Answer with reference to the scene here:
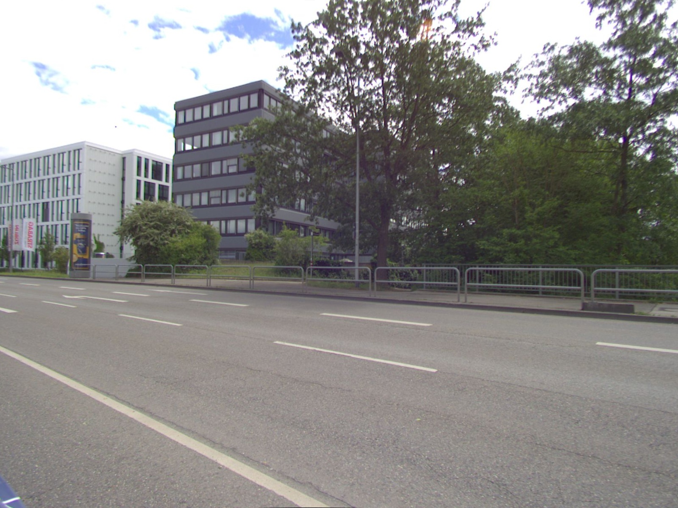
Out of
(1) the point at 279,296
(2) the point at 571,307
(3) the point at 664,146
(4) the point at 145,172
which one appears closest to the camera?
(2) the point at 571,307

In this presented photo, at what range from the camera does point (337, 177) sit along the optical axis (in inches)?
974

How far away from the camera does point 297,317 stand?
10613mm

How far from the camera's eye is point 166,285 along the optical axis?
71.0ft

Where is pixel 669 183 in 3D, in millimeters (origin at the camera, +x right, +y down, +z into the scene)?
(11944, -2483, 16140)

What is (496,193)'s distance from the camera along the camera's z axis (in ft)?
62.3

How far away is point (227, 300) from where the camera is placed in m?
14.9

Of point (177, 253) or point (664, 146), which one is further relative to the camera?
point (177, 253)

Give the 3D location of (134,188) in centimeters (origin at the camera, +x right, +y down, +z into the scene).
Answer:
(-3114, -966, 6235)

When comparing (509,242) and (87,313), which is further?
(509,242)

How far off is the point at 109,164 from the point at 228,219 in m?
28.8

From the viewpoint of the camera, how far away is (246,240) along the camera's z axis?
45.0 metres

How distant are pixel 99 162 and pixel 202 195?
23592mm

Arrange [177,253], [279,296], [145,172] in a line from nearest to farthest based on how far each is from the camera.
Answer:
[279,296] → [177,253] → [145,172]

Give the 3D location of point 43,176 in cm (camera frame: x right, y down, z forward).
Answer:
(-4616, -1173, 6322)

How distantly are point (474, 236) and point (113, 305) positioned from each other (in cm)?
1585

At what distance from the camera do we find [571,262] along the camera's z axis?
55.5 feet

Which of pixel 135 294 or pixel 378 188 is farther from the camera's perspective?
pixel 378 188

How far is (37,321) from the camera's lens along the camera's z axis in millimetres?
9950

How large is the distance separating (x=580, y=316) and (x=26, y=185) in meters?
80.0

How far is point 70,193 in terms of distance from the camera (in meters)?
59.5

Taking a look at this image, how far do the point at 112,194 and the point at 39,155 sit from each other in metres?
14.7

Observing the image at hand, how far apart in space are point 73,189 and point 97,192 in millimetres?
3342
